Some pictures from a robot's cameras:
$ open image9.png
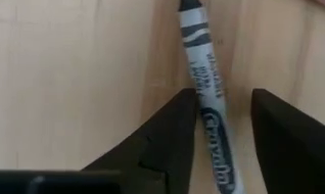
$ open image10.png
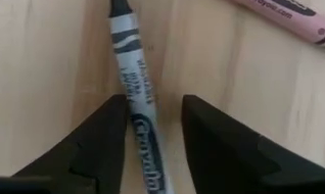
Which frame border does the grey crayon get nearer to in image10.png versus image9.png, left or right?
left

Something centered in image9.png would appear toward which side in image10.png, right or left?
left

